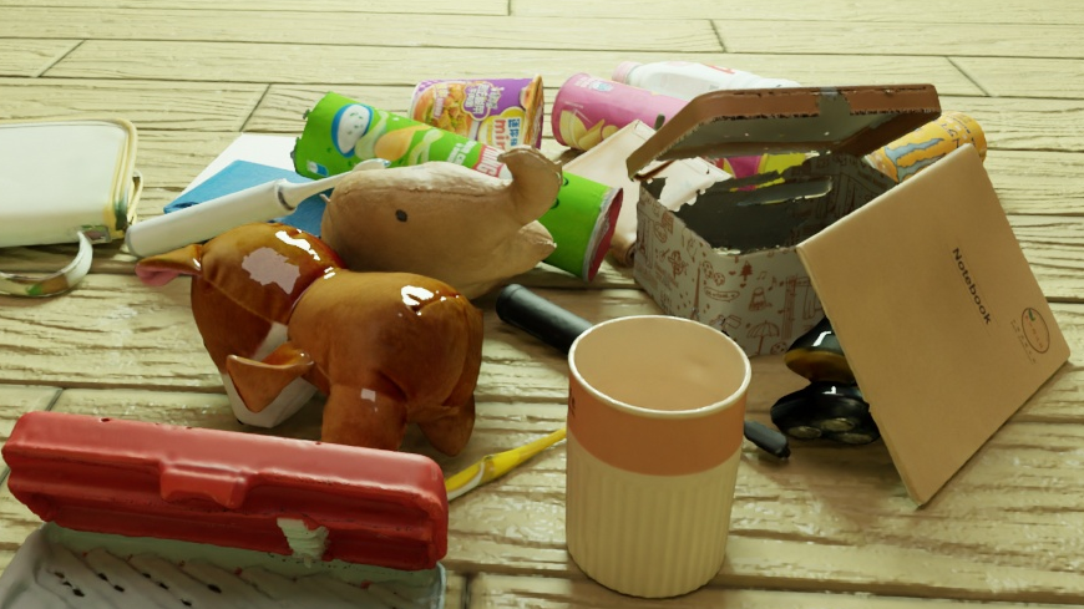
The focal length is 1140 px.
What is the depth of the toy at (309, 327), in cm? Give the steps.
Opposite edges: (137, 274), (482, 349)
Real span across the view ≈ 19.6 cm
Apparent span = √((482 − 137)² + (349 − 274)²) = 353 px
Depth = focal length × real span ÷ apparent span = 1140 × 19.6 ÷ 353 = 63.3 cm
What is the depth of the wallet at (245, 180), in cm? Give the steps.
Opposite edges: (163, 207), (320, 232)
Real span across the view ≈ 12.0 cm
Apparent span = √((320 − 163)² + (232 − 207)²) = 159 px
Depth = focal length × real span ÷ apparent span = 1140 × 12.0 ÷ 159 = 86.0 cm
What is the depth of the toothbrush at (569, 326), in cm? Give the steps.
Opposite edges: (498, 297), (791, 452)
Real span across the view ≈ 19.9 cm
Apparent span = √((791 − 498)² + (452 − 297)²) = 331 px
Depth = focal length × real span ÷ apparent span = 1140 × 19.9 ÷ 331 = 68.5 cm
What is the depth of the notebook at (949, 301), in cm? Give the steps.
Opposite edges: (880, 194), (994, 433)
Real span across the view ≈ 15.2 cm
Apparent span = √((994 − 880)² + (433 − 194)²) = 265 px
Depth = focal length × real span ÷ apparent span = 1140 × 15.2 ÷ 265 = 65.4 cm
